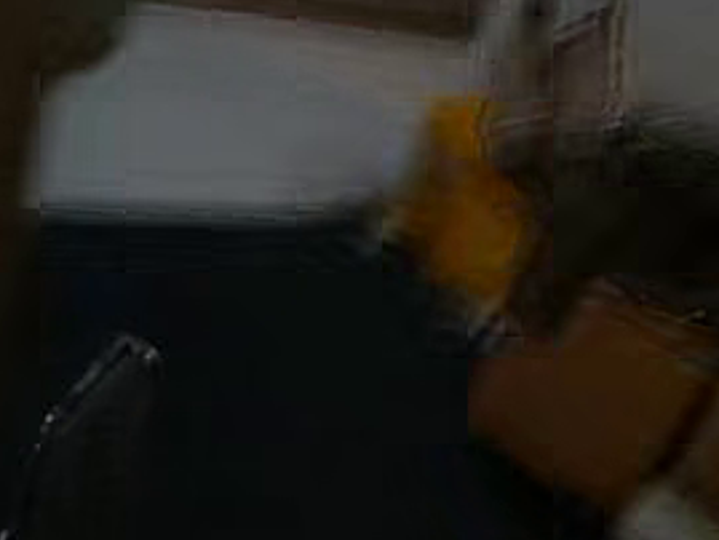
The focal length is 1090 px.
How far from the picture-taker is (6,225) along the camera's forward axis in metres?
0.726

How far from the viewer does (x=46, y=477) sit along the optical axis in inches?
3.21

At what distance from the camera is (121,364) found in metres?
0.097

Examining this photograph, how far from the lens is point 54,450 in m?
0.084
